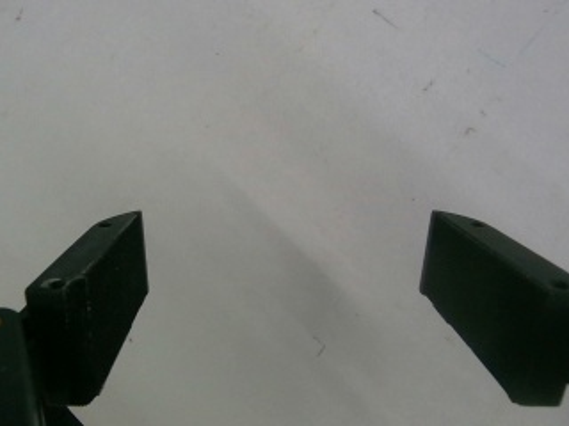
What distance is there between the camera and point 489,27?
187 mm

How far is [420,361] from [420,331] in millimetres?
12

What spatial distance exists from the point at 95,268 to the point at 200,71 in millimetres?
145

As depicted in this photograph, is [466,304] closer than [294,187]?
Yes

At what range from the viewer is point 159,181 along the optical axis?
0.18 meters

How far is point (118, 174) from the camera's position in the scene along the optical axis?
0.18m

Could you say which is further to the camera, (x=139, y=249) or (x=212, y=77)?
(x=212, y=77)

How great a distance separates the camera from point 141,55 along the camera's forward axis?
19.3 cm

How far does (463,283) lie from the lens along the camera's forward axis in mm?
92

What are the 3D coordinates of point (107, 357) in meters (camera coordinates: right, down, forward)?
(-0.035, 0.029, 0.074)

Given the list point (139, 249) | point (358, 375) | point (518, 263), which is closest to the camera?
point (518, 263)

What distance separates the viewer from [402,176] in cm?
18.0

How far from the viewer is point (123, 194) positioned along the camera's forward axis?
183 millimetres

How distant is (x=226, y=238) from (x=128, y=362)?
73 millimetres

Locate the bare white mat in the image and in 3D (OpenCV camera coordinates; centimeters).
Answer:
(246,114), at (-1.9, -4.8, 18.6)

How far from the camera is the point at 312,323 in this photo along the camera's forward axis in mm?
172

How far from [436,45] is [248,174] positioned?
107 millimetres

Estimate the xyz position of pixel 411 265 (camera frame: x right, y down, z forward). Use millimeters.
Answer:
(55, 23, 174)
